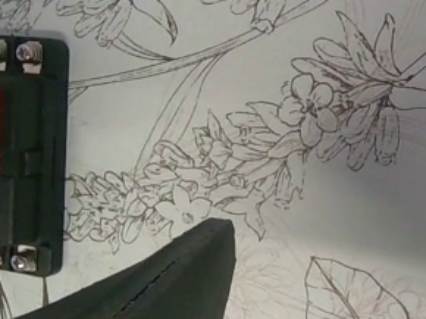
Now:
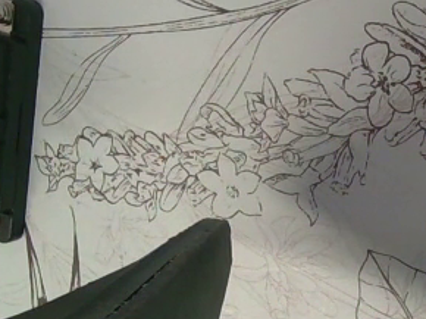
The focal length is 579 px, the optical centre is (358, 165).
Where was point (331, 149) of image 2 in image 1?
[271, 170]
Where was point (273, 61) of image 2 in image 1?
[216, 98]
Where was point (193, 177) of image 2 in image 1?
[151, 208]
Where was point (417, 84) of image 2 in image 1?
[340, 106]
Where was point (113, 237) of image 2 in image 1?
[80, 273]
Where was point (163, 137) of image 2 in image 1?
[122, 175]
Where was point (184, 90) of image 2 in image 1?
[138, 131]
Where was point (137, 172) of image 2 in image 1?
[99, 210]
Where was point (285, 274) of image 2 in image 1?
[240, 287]
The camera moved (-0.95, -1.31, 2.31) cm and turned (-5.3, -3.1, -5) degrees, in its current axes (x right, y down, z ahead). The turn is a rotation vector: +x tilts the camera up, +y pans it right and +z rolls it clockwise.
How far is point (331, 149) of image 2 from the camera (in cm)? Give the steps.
Match in image 1: (271, 170)
Lens distortion: small
With the camera's turn undone = (271, 170) rotated by (5.3, 3.1, 5) degrees = (305, 110)
Parallax in y = 110 − 149 = -39 px
Pixels from centre = 110 − 165 = -55 px
Depth = (focal length × move down − pixels from centre × move ahead) / parallax = (579 × (-1.31) − (-55) × 2.31) / (-39) = (-758.49 − (-127.05)) / (-39) = -631.44 / (-39) = 16.2 cm
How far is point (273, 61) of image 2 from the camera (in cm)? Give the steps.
Match in image 1: (216, 98)
Lens distortion: small
With the camera's turn undone = (216, 98) rotated by (5.3, 3.1, 5) degrees = (256, 33)
Parallax in y = 33 − 61 = -28 px
Pixels from centre = 33 − 165 = -132 px
Depth = (focal length × move down − pixels from centre × move ahead) / parallax = (579 × (-1.31) − (-132) × 2.31) / (-28) = (-758.49 − (-304.92)) / (-28) = -453.57 / (-28) = 16.2 cm
